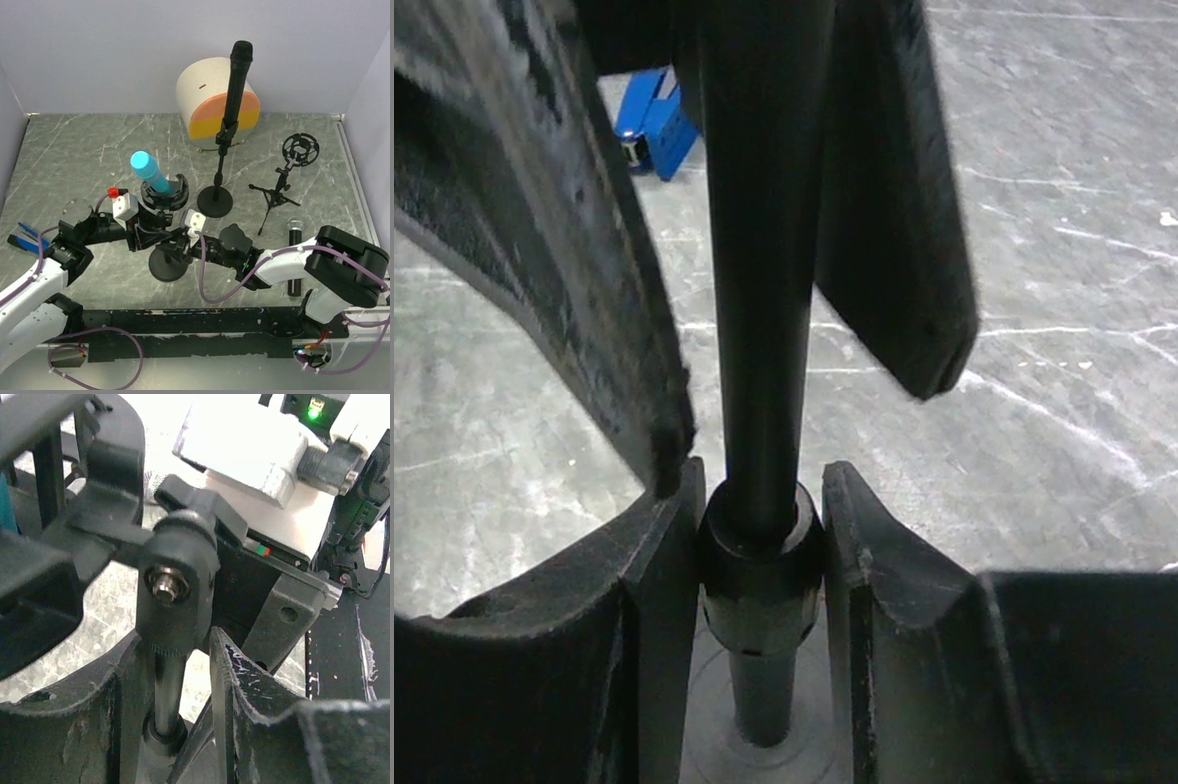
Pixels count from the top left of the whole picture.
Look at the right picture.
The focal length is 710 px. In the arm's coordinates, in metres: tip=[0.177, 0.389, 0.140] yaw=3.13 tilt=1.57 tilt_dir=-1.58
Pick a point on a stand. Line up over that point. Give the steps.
Stand: at (757, 246)
Where the gripper would land: (775, 679)
Error right in the image ≈ 0.001 m
Error up in the image ≈ -0.021 m (measured in the arm's xy plane; from this camera angle, the point appears above the landing spot)
Image right, in the arm's axes = (cos(yaw), sin(yaw)) = (cos(3.13), sin(3.13)) = (-1.000, 0.012)
Image up, in the arm's axes = (-sin(yaw), cos(yaw)) = (-0.012, -1.000)
Move = error right × image right + error up × image up = 0.001 × (-1.000, 0.012) + (-0.021) × (-0.012, -1.000) = (-0.001, 0.021) m
New position = tip + move = (0.177, 0.389) + (-0.001, 0.021) = (0.176, 0.410) m
Distance to move = √((-0.001)² + 0.021²) = 0.021 m
Lined up before moving (within 0.02 m)? 0.021 ≥ 0.02, so no
